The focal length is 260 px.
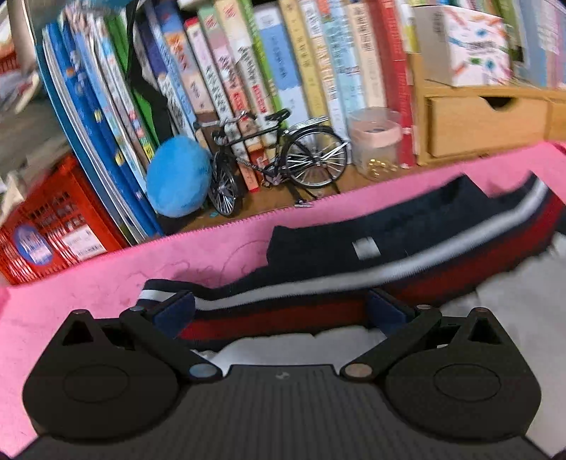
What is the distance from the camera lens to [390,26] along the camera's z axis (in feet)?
0.61

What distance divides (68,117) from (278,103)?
0.23m

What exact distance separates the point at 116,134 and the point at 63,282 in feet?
0.62

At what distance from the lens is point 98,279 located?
0.22 metres

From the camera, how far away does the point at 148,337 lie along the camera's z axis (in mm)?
71

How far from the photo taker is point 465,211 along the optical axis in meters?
0.13

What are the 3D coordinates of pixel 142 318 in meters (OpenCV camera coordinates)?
(-0.050, 0.032, 0.082)

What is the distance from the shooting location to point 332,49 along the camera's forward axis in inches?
9.02

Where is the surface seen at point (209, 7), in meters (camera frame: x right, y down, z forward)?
(-0.073, -0.221, 0.188)

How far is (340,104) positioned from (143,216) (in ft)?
0.83

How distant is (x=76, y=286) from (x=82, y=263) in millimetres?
47

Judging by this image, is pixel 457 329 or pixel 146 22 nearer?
pixel 457 329

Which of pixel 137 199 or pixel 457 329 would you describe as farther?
pixel 137 199

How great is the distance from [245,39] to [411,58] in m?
0.17

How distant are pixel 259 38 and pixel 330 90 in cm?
9.6

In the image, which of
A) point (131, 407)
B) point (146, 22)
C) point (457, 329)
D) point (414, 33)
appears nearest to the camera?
point (131, 407)

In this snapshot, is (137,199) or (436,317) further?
(137,199)

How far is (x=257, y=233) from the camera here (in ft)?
0.70

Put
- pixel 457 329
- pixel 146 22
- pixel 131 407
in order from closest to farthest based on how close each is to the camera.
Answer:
pixel 131 407, pixel 457 329, pixel 146 22

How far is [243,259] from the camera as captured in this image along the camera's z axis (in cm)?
19.5

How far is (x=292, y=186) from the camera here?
0.880ft

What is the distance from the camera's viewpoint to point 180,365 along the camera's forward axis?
6.1cm

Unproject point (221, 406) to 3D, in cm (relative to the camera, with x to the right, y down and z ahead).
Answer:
(-1.3, 3.8, 4.7)
